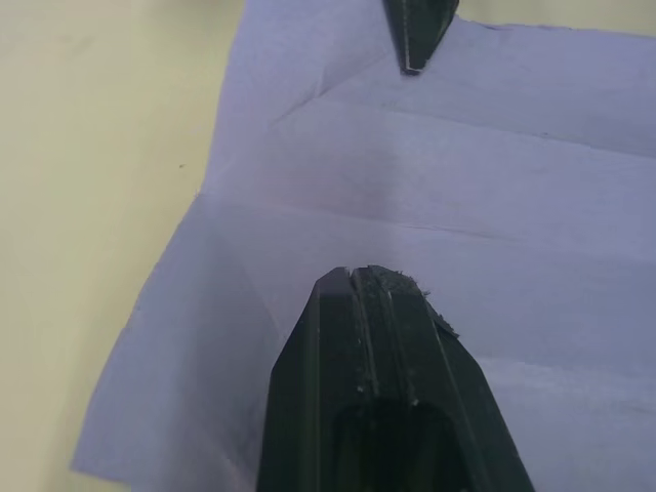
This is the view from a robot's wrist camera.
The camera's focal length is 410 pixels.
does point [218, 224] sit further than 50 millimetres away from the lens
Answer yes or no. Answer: yes
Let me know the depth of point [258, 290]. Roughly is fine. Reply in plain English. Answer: Estimated at 94 millimetres.
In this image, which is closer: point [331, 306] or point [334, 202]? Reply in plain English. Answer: It looks like point [331, 306] is nearer.
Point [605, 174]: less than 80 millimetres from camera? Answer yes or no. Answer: no
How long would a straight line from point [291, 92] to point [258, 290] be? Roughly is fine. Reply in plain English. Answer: I'd say 55 millimetres.
